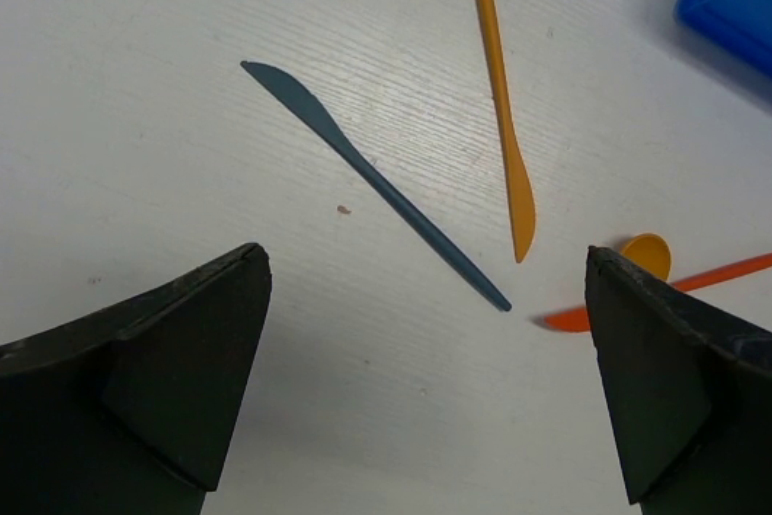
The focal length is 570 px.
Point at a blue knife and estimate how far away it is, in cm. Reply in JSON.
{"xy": [377, 182], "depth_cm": 29.8}
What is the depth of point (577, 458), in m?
0.32
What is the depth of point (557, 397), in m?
0.32
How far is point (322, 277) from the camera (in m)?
0.29
